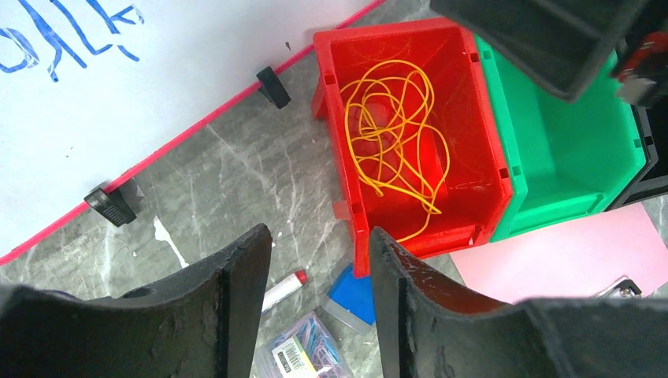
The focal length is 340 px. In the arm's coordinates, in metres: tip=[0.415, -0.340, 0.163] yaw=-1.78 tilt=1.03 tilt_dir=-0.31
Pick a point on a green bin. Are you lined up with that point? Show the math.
Green bin: pixel (571, 142)
Spot straight below the gripper: (297, 233)
Offset right in the image ≈ 0.251 m
Offset up in the image ≈ 0.088 m
Image right, in the arm's axes = (cos(yaw), sin(yaw)) = (cos(-1.78), sin(-1.78)) = (-0.208, -0.978)
Image up, in the arm's axes = (-sin(yaw), cos(yaw)) = (0.978, -0.208)
Move = offset right · image right + offset up · image up = 0.251 · (-0.208, -0.978) + 0.088 · (0.978, -0.208) = (0.034, -0.264) m
Target = tip + move = (0.415, -0.340) + (0.034, -0.264) = (0.449, -0.604) m
Length of the move = √(0.034² + (-0.264)²) = 0.266 m
Lined up (within 0.02 m)? 0.266 ≥ 0.02, so no
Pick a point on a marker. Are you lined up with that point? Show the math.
Marker: pixel (295, 279)
Spot straight below the gripper: (297, 233)
Offset right in the image ≈ -0.001 m
Offset up in the image ≈ -0.038 m
Image right, in the arm's axes = (cos(yaw), sin(yaw)) = (cos(-1.78), sin(-1.78)) = (-0.208, -0.978)
Image up, in the arm's axes = (-sin(yaw), cos(yaw)) = (0.978, -0.208)
Move = offset right · image right + offset up · image up = -0.001 · (-0.208, -0.978) + (-0.038) · (0.978, -0.208) = (-0.037, 0.009) m
Target = tip + move = (0.415, -0.340) + (-0.037, 0.009) = (0.378, -0.331) m
Length of the move = √((-0.037)² + 0.009²) = 0.038 m
Lined up (within 0.02 m)? 0.038 ≥ 0.02, so no
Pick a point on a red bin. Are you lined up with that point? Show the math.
Red bin: pixel (430, 42)
Spot straight below the gripper: (297, 233)
Offset right in the image ≈ 0.096 m
Offset up in the image ≈ 0.150 m
Image right, in the arm's axes = (cos(yaw), sin(yaw)) = (cos(-1.78), sin(-1.78)) = (-0.208, -0.978)
Image up, in the arm's axes = (-sin(yaw), cos(yaw)) = (0.978, -0.208)
Move = offset right · image right + offset up · image up = 0.096 · (-0.208, -0.978) + 0.150 · (0.978, -0.208) = (0.127, -0.125) m
Target = tip + move = (0.415, -0.340) + (0.127, -0.125) = (0.542, -0.465) m
Length of the move = √(0.127² + (-0.125)²) = 0.178 m
Lined up (within 0.02 m)? 0.178 ≥ 0.02, so no
